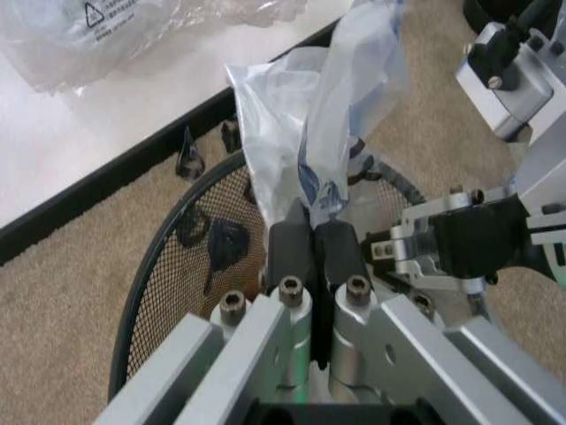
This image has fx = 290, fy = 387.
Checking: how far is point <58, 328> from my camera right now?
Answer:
48.7 cm
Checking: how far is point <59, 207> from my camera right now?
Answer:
52.5 cm
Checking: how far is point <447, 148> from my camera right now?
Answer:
53.5 cm
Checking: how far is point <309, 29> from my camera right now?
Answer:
65.4 cm
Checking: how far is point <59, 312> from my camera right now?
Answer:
49.6 cm
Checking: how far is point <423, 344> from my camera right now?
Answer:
6.7 cm
